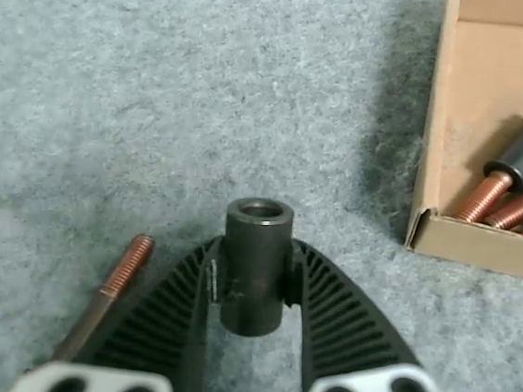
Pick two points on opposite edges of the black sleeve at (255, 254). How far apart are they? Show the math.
Physical size: about 4.1 cm
Edges: (241, 334), (265, 198)
Apparent size = sqrt((265 - 241)^2 + (334 - 198)^2) = 138 px
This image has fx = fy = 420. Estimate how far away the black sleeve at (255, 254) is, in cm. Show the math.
Depth = focal length * physical size / apparent size = 420 * 4.1 / 138 = 12.5 cm
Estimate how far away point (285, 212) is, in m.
0.127
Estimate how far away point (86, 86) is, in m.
0.239
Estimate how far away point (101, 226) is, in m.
0.189
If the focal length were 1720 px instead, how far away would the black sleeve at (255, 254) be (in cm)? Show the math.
Depth = focal length * physical size / apparent size = 1720 * 4.1 / 138 = 51.1 cm
